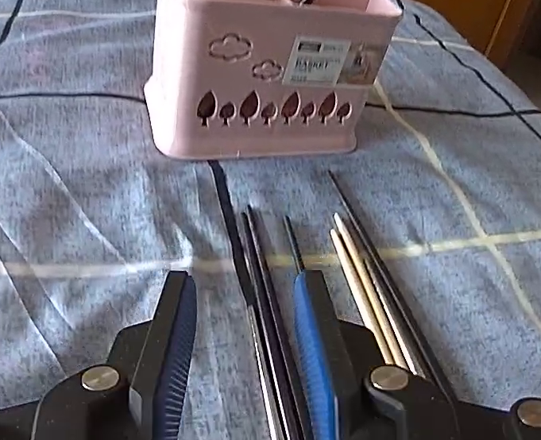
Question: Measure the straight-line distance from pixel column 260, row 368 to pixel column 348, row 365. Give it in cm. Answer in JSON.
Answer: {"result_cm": 13.6}

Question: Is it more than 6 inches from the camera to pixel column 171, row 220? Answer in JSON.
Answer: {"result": true}

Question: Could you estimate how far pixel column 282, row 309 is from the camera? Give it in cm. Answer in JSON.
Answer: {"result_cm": 24.4}

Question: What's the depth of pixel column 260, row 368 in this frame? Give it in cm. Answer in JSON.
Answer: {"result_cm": 21.8}

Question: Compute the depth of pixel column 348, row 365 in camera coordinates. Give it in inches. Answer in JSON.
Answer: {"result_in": 3.5}

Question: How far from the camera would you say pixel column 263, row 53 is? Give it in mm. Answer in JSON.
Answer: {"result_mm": 274}

